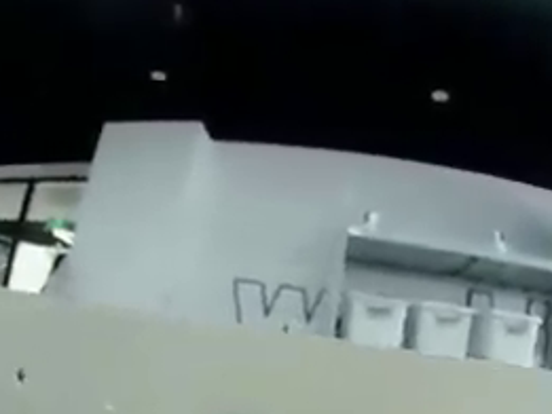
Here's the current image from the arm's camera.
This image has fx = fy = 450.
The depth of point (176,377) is 16 cm.
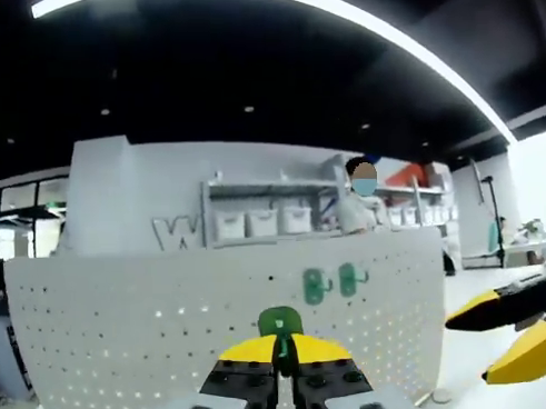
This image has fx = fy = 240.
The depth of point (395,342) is 29 cm.
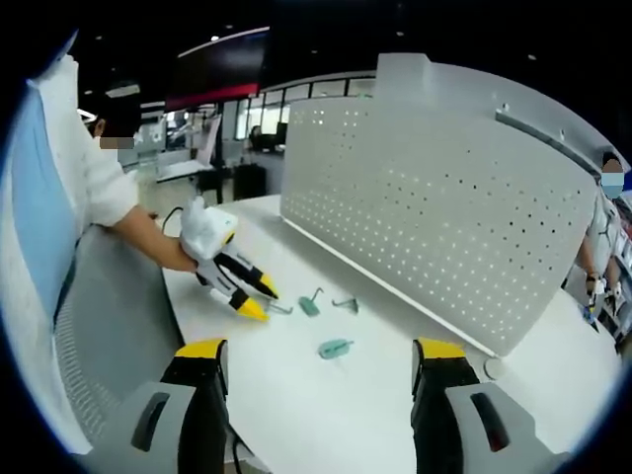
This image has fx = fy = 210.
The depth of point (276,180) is 263 cm.
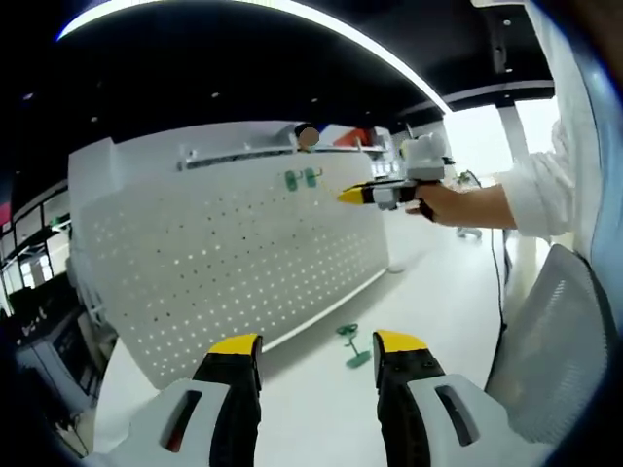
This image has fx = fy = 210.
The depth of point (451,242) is 69 cm.
